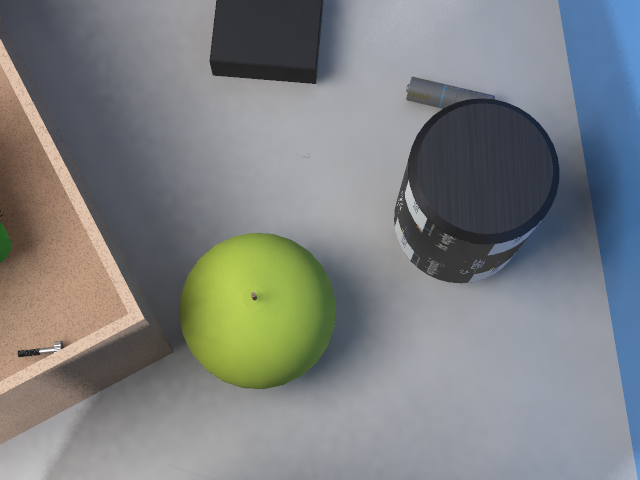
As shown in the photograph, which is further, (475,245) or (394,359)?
(394,359)

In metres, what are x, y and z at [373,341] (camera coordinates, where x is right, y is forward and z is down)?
(0.030, 0.663, 0.057)

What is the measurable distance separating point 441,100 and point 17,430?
0.987 feet

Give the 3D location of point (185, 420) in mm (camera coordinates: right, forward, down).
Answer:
(-75, 652, 100)

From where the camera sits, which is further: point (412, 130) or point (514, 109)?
point (412, 130)

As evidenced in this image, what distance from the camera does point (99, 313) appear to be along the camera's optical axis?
26.07 inches

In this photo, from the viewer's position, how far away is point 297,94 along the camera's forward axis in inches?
27.35

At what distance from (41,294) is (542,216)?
0.284 m

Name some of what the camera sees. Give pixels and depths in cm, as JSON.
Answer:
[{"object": "bolt", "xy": [41, 350], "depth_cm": 65.1}, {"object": "battery", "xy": [439, 93], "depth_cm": 68.1}]

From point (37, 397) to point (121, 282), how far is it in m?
0.084

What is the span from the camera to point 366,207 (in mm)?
680

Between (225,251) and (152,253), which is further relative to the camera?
(152,253)

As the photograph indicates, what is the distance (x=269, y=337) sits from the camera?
590 mm

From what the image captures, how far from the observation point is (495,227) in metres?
0.564

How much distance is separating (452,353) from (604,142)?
143 millimetres

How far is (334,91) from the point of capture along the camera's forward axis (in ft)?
2.281

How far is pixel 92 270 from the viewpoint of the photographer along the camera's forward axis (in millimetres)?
668

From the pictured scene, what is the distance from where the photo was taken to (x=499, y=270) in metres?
0.672
